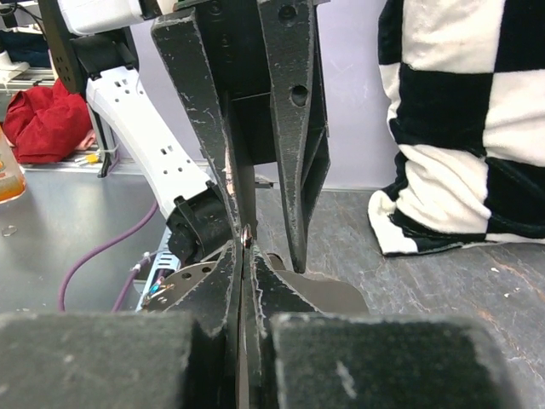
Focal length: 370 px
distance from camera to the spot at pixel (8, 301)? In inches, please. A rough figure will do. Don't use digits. Nineteen inches.
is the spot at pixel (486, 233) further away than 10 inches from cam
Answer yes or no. Yes.
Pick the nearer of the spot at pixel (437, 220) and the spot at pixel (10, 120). The spot at pixel (437, 220).
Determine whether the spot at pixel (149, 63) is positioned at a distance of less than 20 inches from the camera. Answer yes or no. No.
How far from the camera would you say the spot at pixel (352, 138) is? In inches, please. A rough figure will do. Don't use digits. Twenty-eight inches.
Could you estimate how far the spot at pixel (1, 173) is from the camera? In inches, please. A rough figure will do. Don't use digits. Twenty-four inches.
